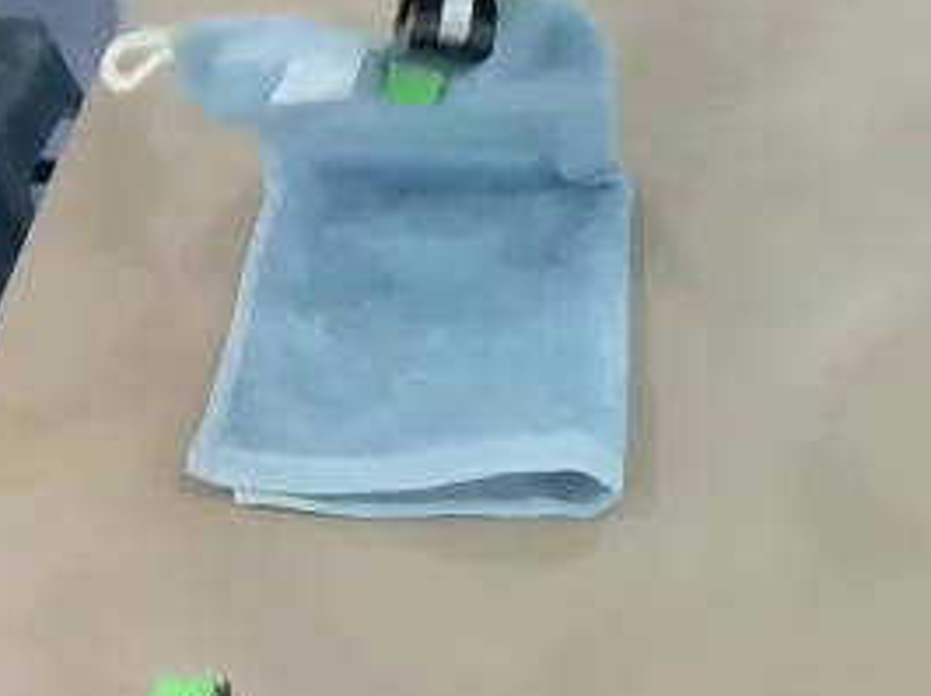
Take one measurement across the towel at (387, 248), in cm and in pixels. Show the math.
True span: about 17.5 cm
Edges: (251, 252), (629, 242)
Apparent span = sqrt((629 - 251)^2 + (252 - 242)^2) = 378 px
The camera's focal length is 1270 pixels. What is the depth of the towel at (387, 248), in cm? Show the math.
Distance from the camera = focal length * true span / apparent span = 1270 * 17.5 / 378 = 58.8 cm
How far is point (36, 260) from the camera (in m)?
0.58
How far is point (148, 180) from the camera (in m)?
0.61
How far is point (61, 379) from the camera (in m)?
0.53
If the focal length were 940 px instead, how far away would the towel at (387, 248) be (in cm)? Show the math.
Distance from the camera = focal length * true span / apparent span = 940 * 17.5 / 378 = 43.5 cm
